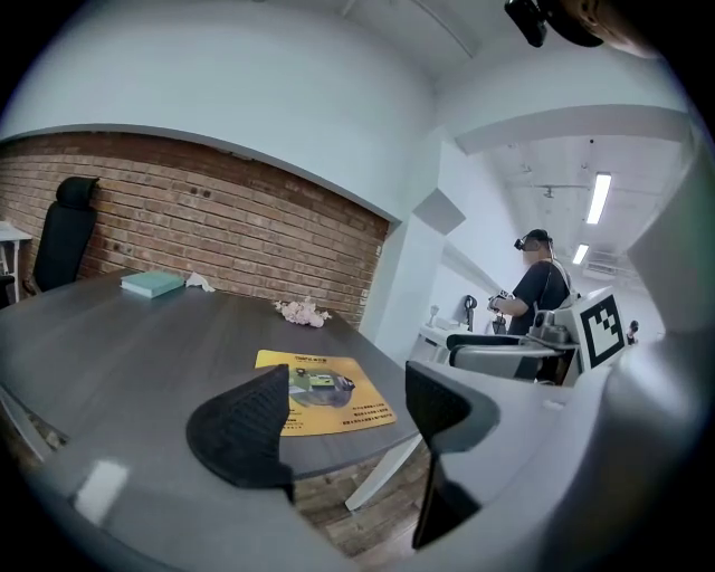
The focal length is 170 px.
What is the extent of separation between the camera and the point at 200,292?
1.943 feet

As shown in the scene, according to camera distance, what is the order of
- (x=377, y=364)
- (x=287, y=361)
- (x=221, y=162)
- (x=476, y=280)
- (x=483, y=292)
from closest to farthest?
1. (x=287, y=361)
2. (x=377, y=364)
3. (x=221, y=162)
4. (x=476, y=280)
5. (x=483, y=292)

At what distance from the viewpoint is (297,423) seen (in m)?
0.229

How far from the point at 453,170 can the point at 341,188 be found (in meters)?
0.757

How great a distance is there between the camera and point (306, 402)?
0.930ft

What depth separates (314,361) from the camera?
436mm

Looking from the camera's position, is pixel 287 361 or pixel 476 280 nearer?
pixel 287 361

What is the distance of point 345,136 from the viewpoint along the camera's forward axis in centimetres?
71.9

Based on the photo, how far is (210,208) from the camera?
602 millimetres

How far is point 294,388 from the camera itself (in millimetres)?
312

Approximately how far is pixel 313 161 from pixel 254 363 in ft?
2.741

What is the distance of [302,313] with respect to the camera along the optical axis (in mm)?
656

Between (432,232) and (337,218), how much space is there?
0.665 meters

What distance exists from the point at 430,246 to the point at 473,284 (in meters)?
1.470

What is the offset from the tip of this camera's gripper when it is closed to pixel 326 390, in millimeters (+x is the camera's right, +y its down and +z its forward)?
(-71, 183, 226)

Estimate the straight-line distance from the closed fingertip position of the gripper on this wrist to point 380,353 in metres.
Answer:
0.552

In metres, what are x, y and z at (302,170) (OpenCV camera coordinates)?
(-0.247, -0.531, 0.678)

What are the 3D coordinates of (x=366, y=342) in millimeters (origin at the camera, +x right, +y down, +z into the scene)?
(49, 246, 689)

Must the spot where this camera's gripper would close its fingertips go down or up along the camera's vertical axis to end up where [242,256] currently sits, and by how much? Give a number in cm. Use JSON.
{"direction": "up", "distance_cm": 19.0}

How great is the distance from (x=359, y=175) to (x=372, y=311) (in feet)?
2.654

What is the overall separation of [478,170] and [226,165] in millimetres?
2463

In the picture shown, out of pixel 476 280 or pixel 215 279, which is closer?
pixel 215 279

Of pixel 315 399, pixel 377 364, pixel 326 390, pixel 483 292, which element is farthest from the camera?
pixel 483 292

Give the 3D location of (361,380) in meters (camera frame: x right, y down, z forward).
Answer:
(0.016, 0.255, 0.410)

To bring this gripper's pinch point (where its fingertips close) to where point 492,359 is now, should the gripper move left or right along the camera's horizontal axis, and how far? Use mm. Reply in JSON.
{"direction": "right", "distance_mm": 109}

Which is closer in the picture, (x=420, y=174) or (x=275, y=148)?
(x=275, y=148)

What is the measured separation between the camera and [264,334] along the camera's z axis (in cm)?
48.6
